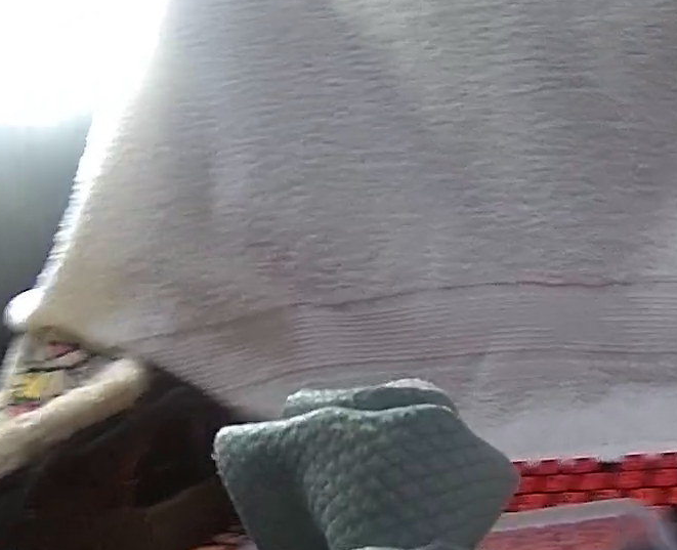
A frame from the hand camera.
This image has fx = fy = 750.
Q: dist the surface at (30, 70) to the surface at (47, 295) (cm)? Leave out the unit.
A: 22.6
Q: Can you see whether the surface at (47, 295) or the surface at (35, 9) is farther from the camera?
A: surface at (35, 9)
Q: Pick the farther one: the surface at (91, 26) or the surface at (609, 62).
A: surface at (91, 26)
